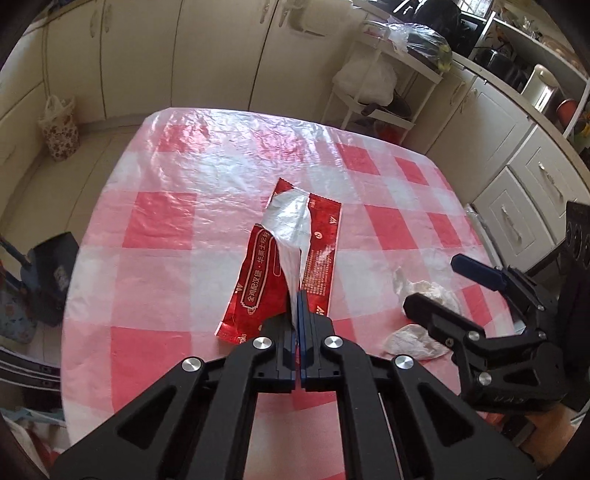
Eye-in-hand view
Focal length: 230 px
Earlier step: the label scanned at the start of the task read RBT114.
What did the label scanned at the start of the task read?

The label read RBT114.

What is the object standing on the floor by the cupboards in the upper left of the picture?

It is a small patterned bin with a white liner in it.

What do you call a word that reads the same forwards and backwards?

A word that reads the same forwards and backwards is called a palindrome.

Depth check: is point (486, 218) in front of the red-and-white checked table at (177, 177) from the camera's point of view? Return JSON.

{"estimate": false}

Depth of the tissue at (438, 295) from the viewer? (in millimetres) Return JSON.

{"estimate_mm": 175}

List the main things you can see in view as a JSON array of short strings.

["table with checked cover", "torn wrapper", "crumpled white tissues", "black gripper", "cupboards", "drawers", "white shelf cart", "small patterned bin", "tiled floor"]

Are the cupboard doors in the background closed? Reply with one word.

Yes

